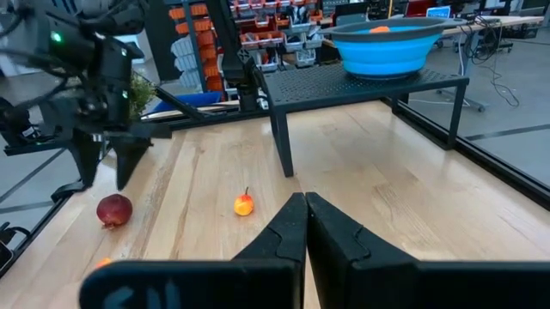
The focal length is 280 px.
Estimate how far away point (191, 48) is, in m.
2.633
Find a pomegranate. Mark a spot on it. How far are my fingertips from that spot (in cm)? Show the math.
Where the fingertips would meet: pixel (303, 202), depth ≈ 10.9 cm
Pomegranate: pixel (115, 210), depth ≈ 40.9 cm
Ahead = object depth − fingertip depth = 40.9 − 10.9 = 30.0 cm
Right of the fingertips ≈ -25.0 cm
Down from the fingertips ≈ 6.4 cm
Total distance = √(ahead² + right² + down²) = √(30.0² + (-25.0)² + 6.4²) = 39.6 cm
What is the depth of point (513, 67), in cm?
366.7
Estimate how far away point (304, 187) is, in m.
0.462
